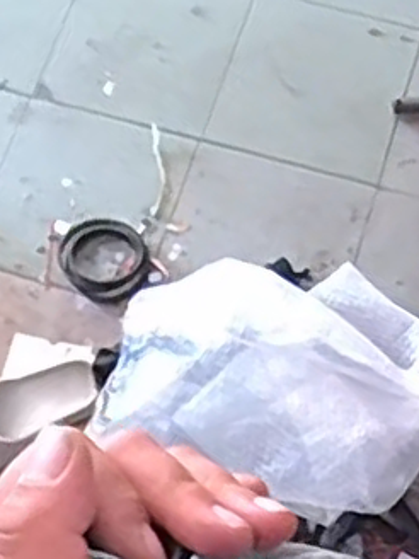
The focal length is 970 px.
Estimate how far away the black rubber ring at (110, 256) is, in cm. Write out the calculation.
Edge pixels: (57, 261), (150, 261)
Real size ≈ 14.7 cm
Size in pixels = 150 - 57 = 93 px
Distance = focal length · real size / size in pixels = 970 · 14.7 / 93 = 153.3 cm
